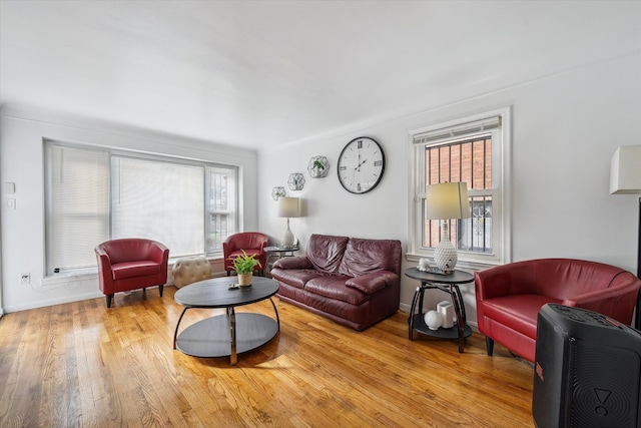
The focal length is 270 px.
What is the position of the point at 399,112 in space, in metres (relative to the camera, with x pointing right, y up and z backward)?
(0.98, 1.25, -3.36)

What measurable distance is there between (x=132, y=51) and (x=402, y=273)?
3.40 metres

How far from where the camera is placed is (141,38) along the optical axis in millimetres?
1972

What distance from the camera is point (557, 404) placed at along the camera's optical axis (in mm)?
1188

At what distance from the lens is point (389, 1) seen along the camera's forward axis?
165 centimetres

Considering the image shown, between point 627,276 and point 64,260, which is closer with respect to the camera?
point 627,276

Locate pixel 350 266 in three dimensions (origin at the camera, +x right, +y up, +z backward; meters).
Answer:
(0.38, -0.67, -3.46)

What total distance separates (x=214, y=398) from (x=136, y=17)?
2.53 metres

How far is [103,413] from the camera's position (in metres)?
1.62

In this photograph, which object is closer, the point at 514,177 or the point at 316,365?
the point at 316,365

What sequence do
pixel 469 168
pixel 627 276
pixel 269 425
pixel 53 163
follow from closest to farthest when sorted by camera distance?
pixel 269 425, pixel 627 276, pixel 469 168, pixel 53 163

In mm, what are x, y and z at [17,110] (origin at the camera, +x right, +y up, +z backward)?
(-3664, 1248, -3271)

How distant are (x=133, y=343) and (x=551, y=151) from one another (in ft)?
13.5

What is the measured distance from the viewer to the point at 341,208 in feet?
13.4

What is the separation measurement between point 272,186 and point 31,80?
3329 millimetres

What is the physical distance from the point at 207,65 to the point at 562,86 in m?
3.04

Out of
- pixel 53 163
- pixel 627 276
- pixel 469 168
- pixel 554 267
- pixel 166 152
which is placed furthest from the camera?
pixel 166 152

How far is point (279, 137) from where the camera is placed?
15.1 feet

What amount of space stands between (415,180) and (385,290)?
4.40 ft

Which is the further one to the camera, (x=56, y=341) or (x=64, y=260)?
(x=64, y=260)

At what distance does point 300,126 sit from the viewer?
4.01 m

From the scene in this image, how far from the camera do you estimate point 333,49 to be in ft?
6.98

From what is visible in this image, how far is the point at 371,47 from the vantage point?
210 centimetres
